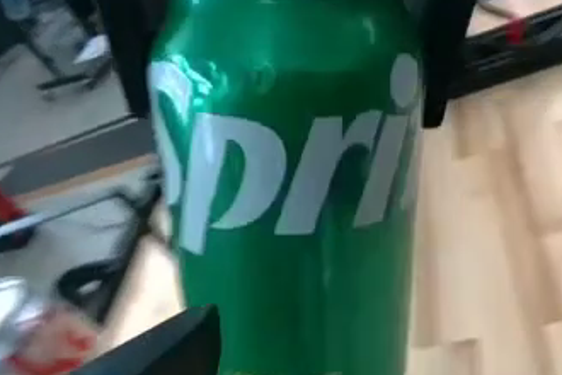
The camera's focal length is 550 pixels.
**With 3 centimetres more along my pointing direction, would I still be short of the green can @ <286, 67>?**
Nope.

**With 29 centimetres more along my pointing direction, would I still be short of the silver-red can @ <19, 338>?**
Nope.

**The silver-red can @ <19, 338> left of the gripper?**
Yep.

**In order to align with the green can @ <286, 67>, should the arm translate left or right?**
Left.

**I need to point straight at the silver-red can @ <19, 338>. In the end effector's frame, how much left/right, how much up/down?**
18.8 centimetres to the left, then 9.9 centimetres down.

